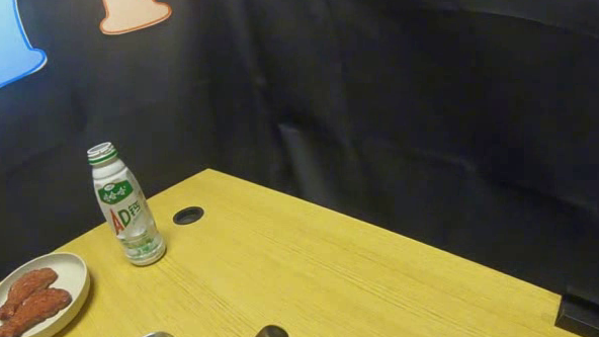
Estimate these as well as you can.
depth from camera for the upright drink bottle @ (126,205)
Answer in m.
0.368 metres
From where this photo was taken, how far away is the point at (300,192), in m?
0.909 metres
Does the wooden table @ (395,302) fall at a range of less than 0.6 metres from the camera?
yes
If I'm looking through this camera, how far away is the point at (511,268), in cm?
53.7 centimetres
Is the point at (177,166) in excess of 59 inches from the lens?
no
